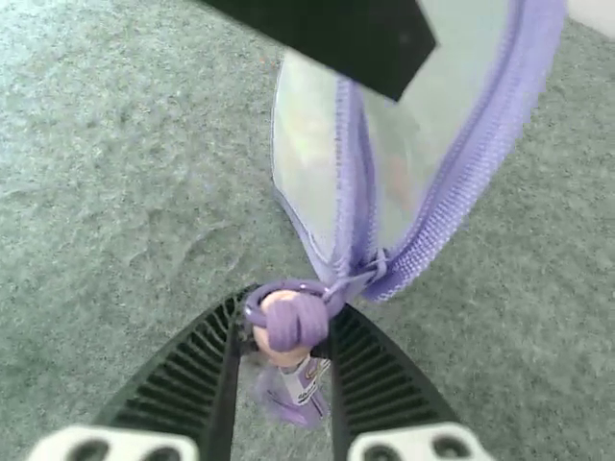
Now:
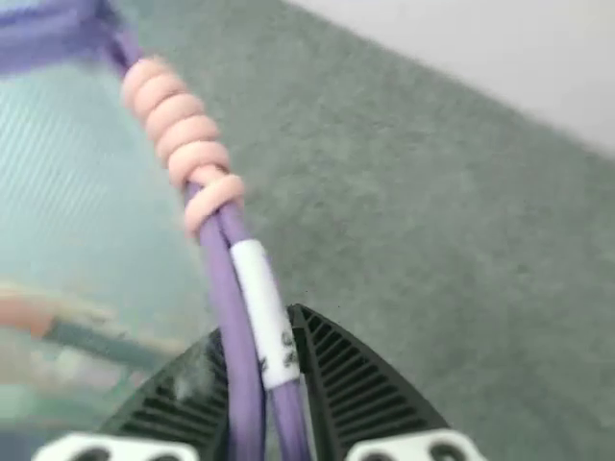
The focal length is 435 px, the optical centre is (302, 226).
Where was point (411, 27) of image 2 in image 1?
out of view
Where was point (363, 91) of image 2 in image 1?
out of view
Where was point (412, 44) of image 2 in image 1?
out of view
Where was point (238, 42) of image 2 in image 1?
out of view
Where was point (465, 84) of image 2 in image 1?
out of view
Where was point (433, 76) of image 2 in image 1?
out of view
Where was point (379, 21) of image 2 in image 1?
out of view
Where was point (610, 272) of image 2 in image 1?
out of view
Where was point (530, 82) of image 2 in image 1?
out of view
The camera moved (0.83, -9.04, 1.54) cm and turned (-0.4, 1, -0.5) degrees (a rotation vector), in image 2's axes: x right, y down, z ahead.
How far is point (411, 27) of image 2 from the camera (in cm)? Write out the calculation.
Match in image 1: out of view, so can't triangulate
Depth by eye ≈ 38.9 cm
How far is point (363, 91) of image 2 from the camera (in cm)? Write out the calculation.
Match in image 1: out of view, so can't triangulate
Depth by eye ≈ 36.7 cm
